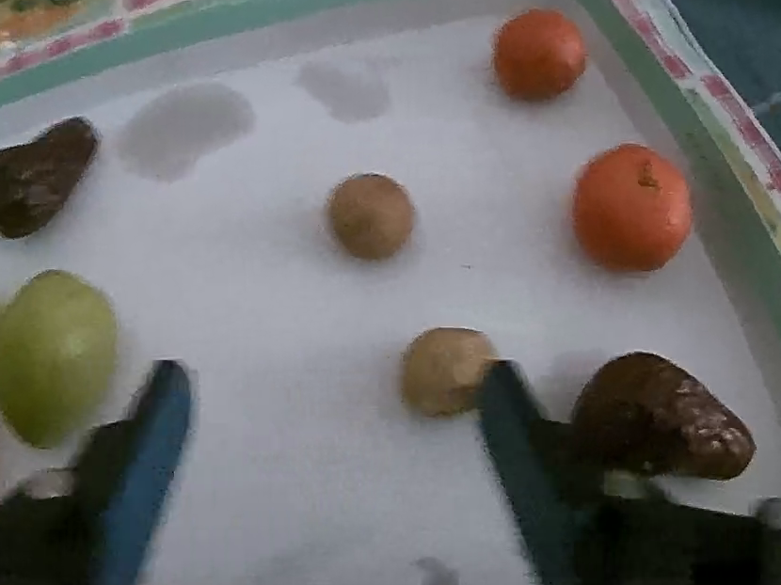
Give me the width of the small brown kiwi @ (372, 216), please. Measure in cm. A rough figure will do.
About 3 centimeters across.

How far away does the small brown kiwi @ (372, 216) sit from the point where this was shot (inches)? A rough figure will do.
7 inches from the camera.

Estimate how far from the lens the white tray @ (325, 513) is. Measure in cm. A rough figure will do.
It's 14 centimeters away.

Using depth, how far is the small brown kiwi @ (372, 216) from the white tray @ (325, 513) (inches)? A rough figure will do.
Estimated: 3 inches.

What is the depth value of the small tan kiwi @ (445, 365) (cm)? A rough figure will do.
14 centimeters.

